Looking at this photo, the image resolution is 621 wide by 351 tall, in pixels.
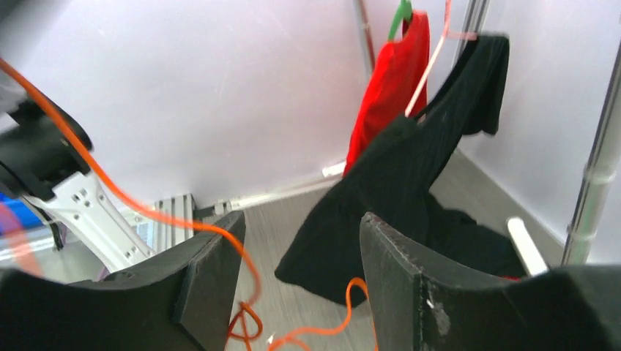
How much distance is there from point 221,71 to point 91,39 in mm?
223

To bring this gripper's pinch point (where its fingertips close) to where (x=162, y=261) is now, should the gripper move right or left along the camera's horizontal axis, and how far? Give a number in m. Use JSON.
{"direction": "left", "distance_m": 0.036}

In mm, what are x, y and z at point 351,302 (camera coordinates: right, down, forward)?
(71, 192, 494)

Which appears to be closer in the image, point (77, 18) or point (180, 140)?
point (77, 18)

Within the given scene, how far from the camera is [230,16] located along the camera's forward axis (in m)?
0.576

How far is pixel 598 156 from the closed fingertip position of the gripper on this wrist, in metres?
0.302

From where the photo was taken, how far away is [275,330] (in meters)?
0.550

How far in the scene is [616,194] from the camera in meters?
0.538

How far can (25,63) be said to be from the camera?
0.536 metres

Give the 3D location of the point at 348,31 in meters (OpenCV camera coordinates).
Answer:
(0.086, -0.309, 0.655)

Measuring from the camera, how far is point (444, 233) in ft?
2.015

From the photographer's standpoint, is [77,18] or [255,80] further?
[255,80]

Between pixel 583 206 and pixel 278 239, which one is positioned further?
pixel 278 239

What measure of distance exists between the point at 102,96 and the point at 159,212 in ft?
0.966

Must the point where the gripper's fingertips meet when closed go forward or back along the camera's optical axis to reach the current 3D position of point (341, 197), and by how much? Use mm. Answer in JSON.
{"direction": "forward", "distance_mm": 214}

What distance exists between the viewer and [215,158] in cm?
76.6

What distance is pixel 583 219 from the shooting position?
343 millimetres

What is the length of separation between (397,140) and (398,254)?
0.291 metres

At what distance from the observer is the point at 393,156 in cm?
38.1

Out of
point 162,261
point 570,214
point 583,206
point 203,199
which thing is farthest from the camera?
point 203,199

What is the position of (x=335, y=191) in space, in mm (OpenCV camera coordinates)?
(33, 14, 361)

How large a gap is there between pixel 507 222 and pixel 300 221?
434 mm

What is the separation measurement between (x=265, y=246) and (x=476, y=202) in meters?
0.493

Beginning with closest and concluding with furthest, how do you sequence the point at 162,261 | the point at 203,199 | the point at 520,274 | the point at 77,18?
the point at 162,261 → the point at 77,18 → the point at 520,274 → the point at 203,199

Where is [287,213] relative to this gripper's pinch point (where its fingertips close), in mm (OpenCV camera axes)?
(-42, 61, 599)

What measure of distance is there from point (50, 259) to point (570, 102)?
1103mm

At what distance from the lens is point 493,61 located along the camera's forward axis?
50.1cm
